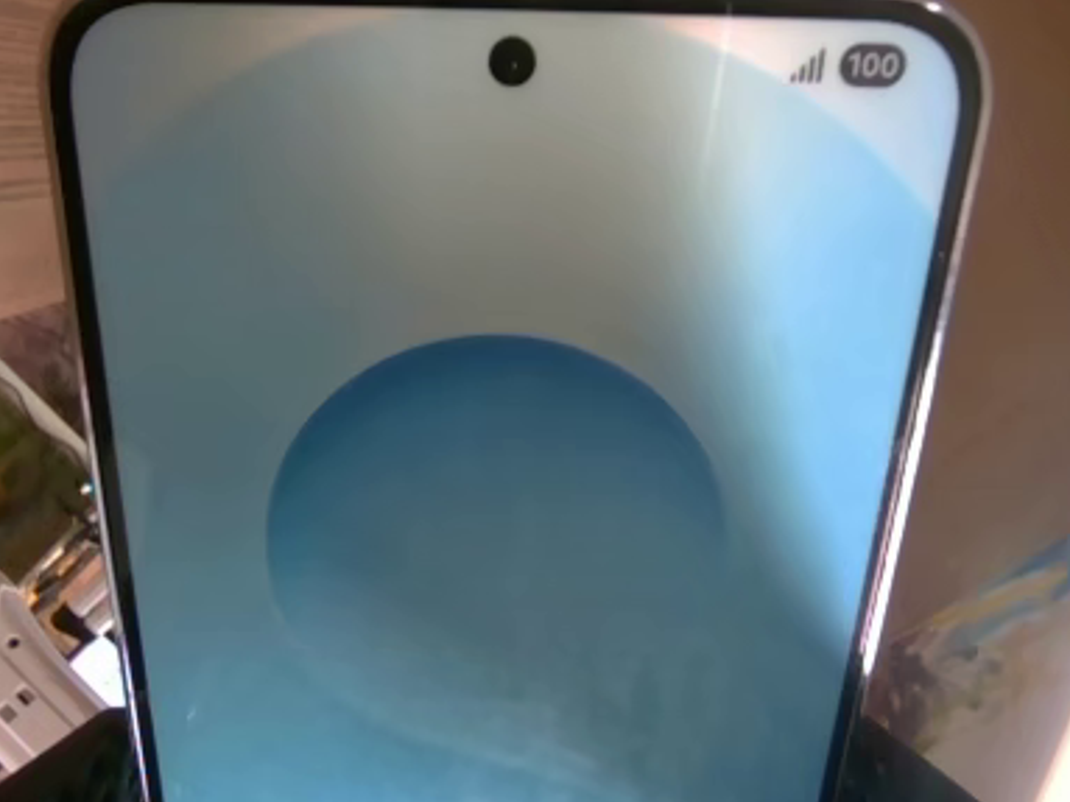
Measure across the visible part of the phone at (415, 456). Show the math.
Real size: about 7.0 cm
Edge pixels: (96, 456), (912, 456)
Apparent size = 912 - 96 = 816 px
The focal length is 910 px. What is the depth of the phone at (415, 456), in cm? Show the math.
Depth = focal length * real size / apparent size = 910 * 7.0 / 816 = 7.8 cm
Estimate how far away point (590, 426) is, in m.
0.078
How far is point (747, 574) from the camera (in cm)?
8.2
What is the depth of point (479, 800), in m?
0.091
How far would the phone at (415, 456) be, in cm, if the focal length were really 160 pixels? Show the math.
Depth = focal length * real size / apparent size = 160 * 7.0 / 816 = 1.4 cm
